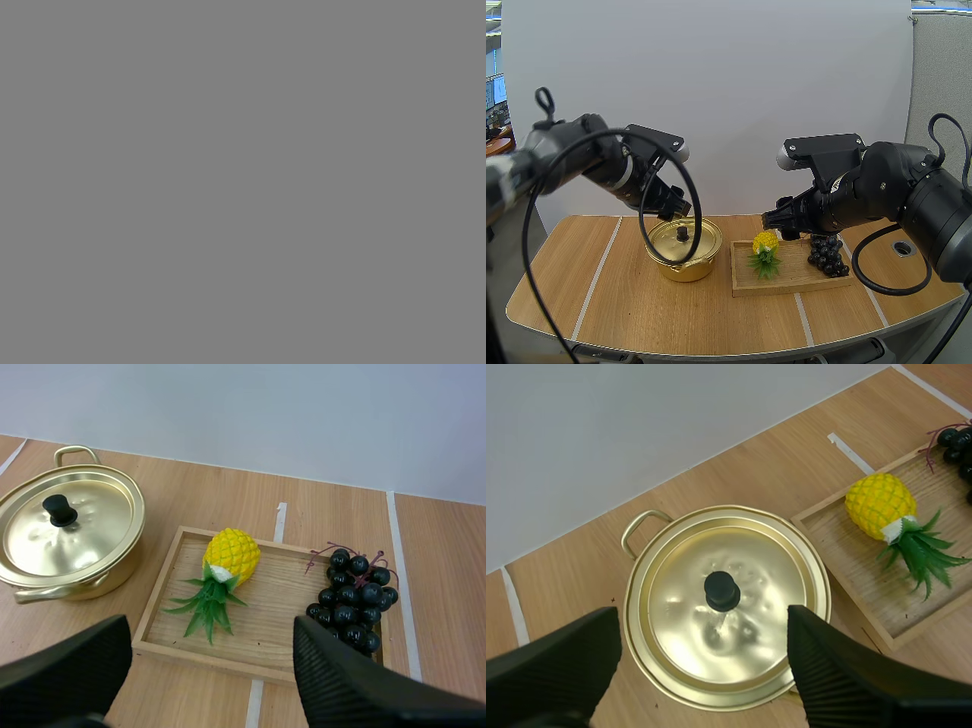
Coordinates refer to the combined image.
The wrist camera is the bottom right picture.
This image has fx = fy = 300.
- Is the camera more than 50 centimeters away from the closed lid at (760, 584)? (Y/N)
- N.
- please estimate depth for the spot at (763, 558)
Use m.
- Maybe 0.255 meters.
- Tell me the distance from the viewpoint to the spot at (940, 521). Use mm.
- Maybe 318 millimeters.
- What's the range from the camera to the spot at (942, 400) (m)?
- Depth: 0.404 meters.
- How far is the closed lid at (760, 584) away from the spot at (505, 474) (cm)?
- That's roughly 26.0 centimeters.
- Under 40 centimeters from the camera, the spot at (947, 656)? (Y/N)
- Y.
